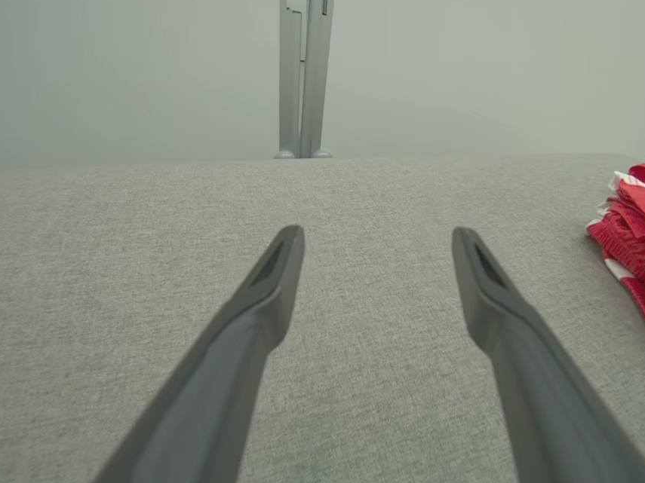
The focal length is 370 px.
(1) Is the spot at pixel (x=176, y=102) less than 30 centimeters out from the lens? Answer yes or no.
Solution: no
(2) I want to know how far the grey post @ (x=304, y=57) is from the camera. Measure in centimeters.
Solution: about 57.7 centimeters
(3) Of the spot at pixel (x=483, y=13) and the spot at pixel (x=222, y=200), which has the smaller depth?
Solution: the spot at pixel (x=222, y=200)
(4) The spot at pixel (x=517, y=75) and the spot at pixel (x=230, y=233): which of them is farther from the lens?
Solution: the spot at pixel (x=517, y=75)
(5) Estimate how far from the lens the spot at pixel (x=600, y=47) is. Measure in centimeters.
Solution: about 66.4 centimeters
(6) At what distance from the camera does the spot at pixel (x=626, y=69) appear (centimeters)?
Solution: about 71.2 centimeters
